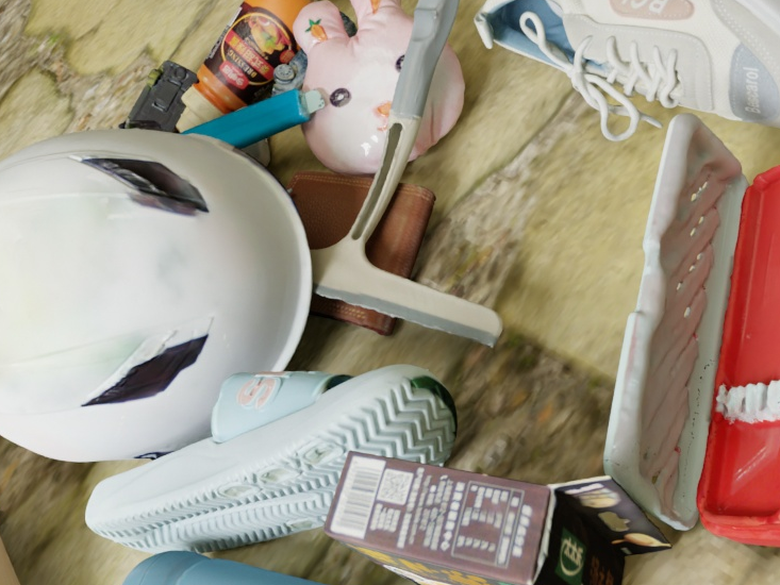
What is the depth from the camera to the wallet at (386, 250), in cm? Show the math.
Edges: (361, 176), (361, 327)
Actual size parallel to the image plane ≈ 10.2 cm
Size in the image = 327 - 176 = 151 px
Focal length ≈ 980 px
Depth = focal length * actual size / size in the image = 980 * 10.2 / 151 = 66.2 cm
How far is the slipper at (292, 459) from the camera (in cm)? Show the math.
Edges: (84, 508), (457, 415)
Actual size parallel to the image plane ≈ 22.0 cm
Size in the image = sqrt((457 - 84)^2 + (508 - 415)^2) = 384 px
Depth = focal length * actual size / size in the image = 980 * 22.0 / 384 = 56.1 cm
